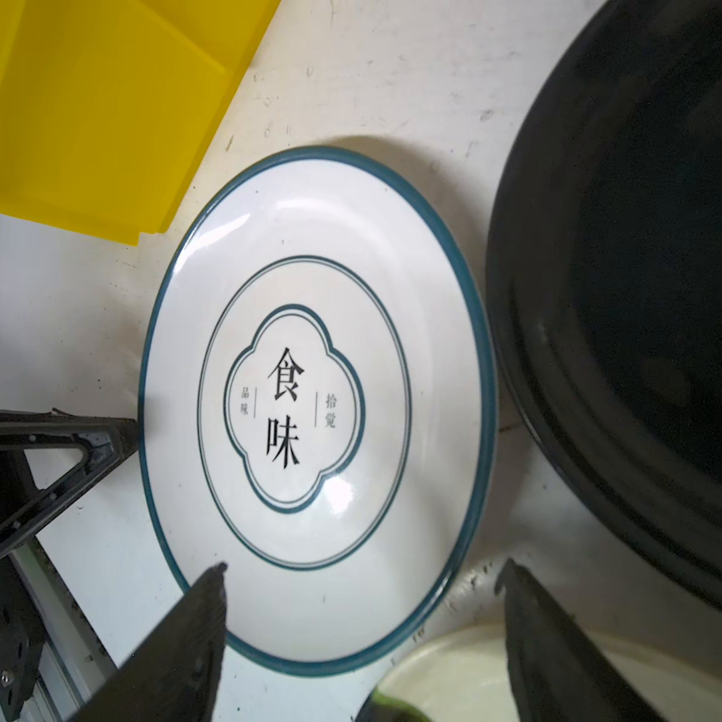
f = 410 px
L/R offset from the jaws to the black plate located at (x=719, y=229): right 8.1 cm
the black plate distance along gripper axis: 3.4 cm
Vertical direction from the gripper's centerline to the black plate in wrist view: up
